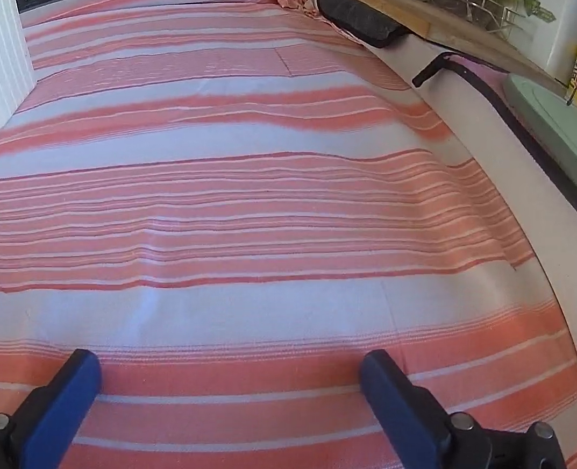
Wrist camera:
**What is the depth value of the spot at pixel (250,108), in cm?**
21.7

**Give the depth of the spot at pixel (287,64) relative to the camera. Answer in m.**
0.273

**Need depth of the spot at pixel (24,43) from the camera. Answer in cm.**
20.6

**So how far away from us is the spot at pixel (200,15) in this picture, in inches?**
16.3

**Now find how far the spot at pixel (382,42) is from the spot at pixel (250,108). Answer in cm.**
17.5

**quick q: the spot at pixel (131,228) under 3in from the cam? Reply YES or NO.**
NO

